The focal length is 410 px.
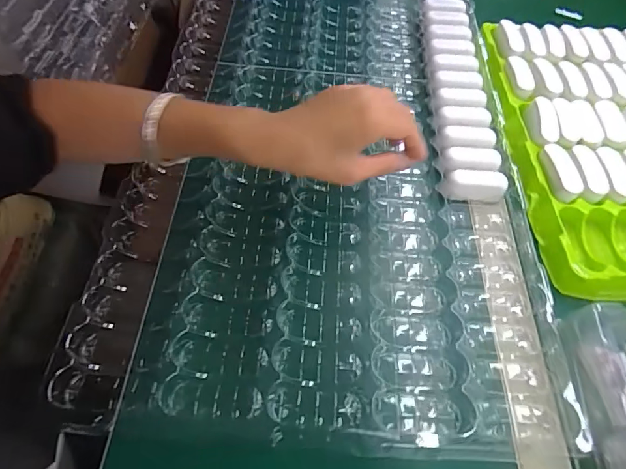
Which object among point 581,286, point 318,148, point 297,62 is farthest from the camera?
point 297,62

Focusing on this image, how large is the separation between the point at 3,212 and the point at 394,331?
812mm

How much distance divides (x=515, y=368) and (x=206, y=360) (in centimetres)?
25.2

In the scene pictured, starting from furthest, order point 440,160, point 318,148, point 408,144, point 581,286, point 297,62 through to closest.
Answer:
point 297,62, point 440,160, point 581,286, point 408,144, point 318,148

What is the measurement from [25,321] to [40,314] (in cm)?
2.8

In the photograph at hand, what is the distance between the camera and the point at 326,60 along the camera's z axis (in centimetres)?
52.6

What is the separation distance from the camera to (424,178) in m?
0.443

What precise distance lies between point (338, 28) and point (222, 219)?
338 millimetres

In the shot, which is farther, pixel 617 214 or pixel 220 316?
pixel 617 214

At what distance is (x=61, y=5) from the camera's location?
2.330ft

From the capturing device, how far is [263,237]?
0.393 meters

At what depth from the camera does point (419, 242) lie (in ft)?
1.318

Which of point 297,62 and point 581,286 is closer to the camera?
point 581,286

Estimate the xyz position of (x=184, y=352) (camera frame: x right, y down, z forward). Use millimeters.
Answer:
(-101, 92, 338)

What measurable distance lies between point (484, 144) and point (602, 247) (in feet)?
0.511

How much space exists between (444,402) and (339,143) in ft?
0.712

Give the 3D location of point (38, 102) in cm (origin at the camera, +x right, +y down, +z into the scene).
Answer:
(-20.6, -10.0, 30.7)

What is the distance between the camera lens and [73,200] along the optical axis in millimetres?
1002

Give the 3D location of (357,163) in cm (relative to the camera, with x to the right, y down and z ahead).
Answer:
(3.5, -5.6, 31.7)

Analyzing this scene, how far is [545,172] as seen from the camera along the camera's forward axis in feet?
1.409

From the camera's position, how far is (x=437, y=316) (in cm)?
36.8

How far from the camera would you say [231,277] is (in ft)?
1.233
